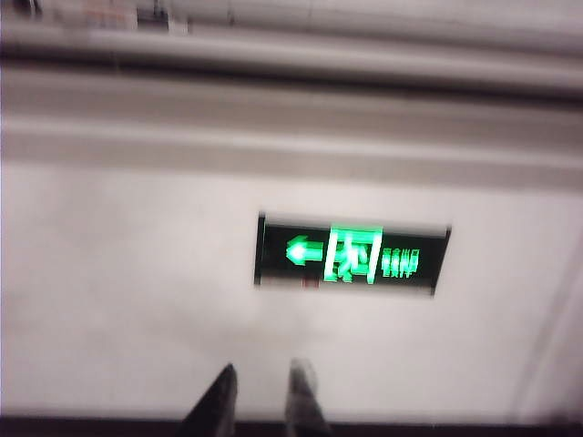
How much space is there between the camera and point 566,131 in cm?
74.5

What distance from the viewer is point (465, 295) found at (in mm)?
885

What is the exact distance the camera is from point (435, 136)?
73.7cm

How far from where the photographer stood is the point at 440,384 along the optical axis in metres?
1.001

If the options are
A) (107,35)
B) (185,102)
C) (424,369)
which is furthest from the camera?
(424,369)

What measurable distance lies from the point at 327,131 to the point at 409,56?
0.332m

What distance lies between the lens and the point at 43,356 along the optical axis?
2.938ft

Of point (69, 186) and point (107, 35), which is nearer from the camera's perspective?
point (107, 35)

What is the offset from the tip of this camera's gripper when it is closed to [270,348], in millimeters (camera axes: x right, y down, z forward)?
(-51, 255, 828)

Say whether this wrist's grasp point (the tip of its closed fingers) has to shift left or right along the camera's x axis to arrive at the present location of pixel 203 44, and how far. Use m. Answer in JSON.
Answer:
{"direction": "left", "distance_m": 0.072}

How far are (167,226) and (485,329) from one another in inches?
28.36

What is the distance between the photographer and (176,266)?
0.819m

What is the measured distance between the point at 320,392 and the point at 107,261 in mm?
571

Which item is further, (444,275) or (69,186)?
(444,275)

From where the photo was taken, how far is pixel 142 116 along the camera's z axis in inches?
27.35

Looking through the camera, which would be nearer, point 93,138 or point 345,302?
point 93,138

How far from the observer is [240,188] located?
0.758 metres

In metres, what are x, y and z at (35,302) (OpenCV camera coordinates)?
(-0.524, 0.172, 0.836)

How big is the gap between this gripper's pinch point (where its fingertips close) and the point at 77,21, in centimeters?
30.0

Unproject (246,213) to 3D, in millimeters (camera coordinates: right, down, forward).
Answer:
(-95, -7, 779)

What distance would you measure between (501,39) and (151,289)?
2.399ft

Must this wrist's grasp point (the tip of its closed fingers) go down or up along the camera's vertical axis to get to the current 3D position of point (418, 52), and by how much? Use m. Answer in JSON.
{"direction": "up", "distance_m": 0.193}

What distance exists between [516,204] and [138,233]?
725mm

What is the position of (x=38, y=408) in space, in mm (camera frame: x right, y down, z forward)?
(-600, 445, 962)

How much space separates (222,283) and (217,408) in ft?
2.557

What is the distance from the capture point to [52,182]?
0.733 meters

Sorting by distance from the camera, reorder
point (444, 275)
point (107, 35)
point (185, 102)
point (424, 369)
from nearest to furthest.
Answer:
point (107, 35) < point (185, 102) < point (444, 275) < point (424, 369)
